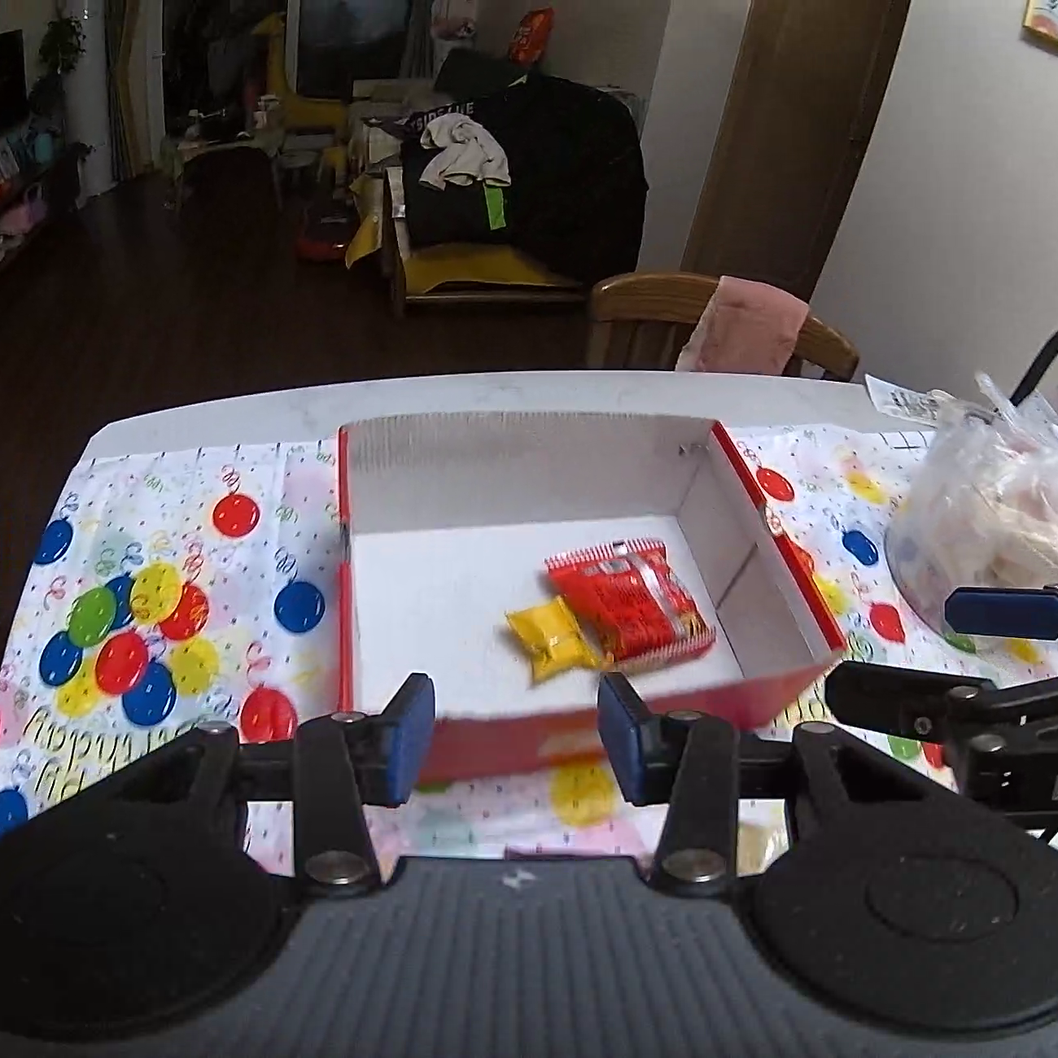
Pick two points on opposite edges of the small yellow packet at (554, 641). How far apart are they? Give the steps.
True size: about 4.9 cm
Endpoints: (537, 605), (569, 671)
Apparent size = sqrt((569 - 537)^2 + (671 - 605)^2) = 73 px
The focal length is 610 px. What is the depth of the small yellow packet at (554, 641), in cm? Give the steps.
Distance from the camera = focal length * true size / apparent size = 610 * 4.9 / 73 = 40.9 cm
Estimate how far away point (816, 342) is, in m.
0.839
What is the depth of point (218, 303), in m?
2.026
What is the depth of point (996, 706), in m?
0.103
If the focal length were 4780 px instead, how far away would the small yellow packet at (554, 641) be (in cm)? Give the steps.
Distance from the camera = focal length * true size / apparent size = 4780 * 4.9 / 73 = 320.8 cm
